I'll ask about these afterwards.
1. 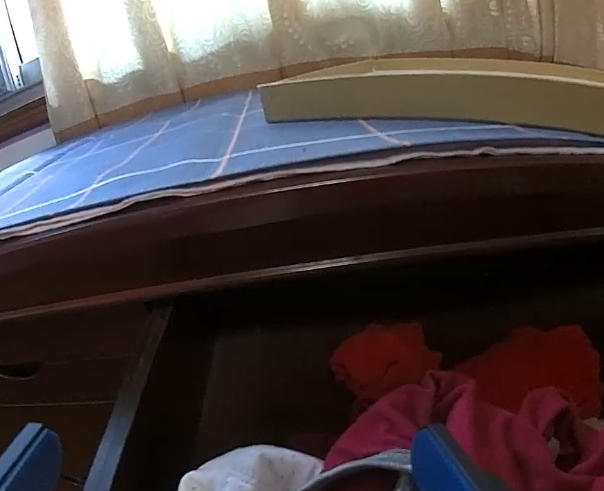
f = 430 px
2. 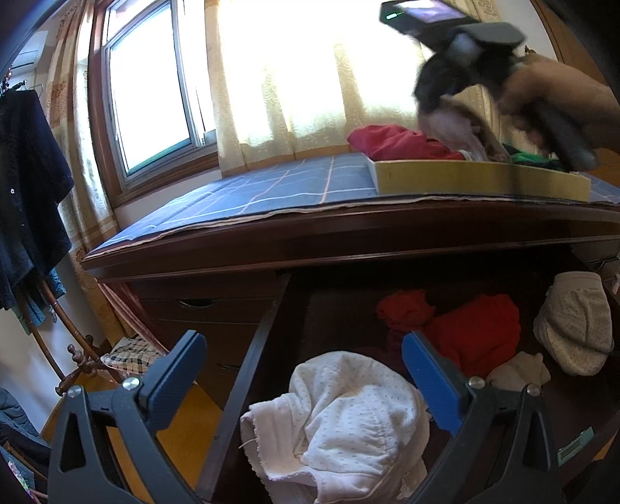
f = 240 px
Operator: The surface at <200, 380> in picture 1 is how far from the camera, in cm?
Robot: Close to 26.8 cm.
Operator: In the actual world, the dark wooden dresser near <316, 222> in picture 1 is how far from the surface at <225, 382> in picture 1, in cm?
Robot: Roughly 14.9 cm in a straight line.
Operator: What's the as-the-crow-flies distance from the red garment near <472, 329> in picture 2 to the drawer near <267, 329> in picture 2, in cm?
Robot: Roughly 18.9 cm.
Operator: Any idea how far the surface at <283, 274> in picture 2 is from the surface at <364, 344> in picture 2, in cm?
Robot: Estimated: 11.8 cm.
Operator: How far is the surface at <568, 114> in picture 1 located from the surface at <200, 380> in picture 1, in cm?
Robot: Somewhere around 29.7 cm.
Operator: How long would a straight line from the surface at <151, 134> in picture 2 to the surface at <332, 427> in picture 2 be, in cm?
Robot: Just about 127.5 cm.
